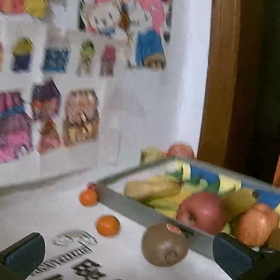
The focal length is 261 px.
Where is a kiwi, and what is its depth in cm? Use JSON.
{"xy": [165, 245], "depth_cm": 29.3}
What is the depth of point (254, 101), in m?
0.692
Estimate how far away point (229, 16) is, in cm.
51.8
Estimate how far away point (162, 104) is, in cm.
62.6
